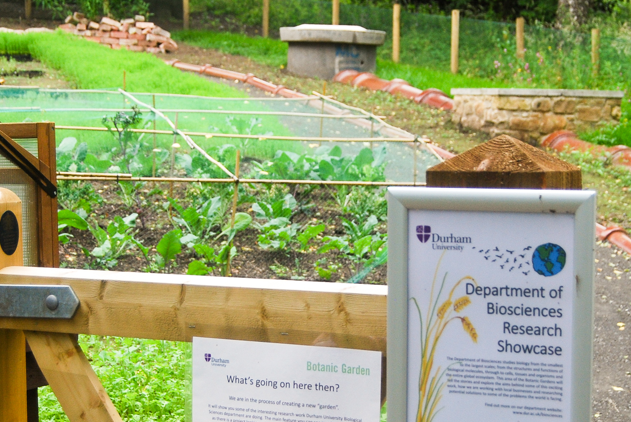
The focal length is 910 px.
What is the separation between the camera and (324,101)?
1068cm

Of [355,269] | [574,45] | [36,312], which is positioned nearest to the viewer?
[36,312]

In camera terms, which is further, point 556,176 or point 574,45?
point 574,45

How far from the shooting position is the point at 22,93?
379 inches

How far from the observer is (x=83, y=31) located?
61.1 feet

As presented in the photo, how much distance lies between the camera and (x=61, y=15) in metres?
20.6

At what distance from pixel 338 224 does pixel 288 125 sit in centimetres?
230

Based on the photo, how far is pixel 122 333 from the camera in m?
1.90

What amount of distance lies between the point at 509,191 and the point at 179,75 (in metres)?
13.2

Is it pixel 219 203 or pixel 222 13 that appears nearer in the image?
pixel 219 203

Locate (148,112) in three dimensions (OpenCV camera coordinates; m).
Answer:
(-1.68, -0.99, 9.13)

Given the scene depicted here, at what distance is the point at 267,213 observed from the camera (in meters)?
7.30

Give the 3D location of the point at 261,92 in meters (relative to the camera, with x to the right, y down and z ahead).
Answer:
(-0.86, -1.88, 14.49)

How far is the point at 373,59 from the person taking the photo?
17022mm

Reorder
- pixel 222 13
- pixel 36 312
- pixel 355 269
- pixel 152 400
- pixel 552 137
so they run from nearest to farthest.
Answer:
pixel 36 312 → pixel 152 400 → pixel 355 269 → pixel 552 137 → pixel 222 13

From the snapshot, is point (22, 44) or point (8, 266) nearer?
point (8, 266)

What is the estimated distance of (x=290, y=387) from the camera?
179 centimetres

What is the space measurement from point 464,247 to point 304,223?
652cm

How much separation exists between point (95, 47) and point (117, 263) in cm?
1018

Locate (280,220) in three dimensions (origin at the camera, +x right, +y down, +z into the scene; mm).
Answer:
(-273, 74, 7108)

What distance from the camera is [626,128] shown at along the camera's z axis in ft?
38.0

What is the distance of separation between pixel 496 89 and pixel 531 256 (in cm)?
1065

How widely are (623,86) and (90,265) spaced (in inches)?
380
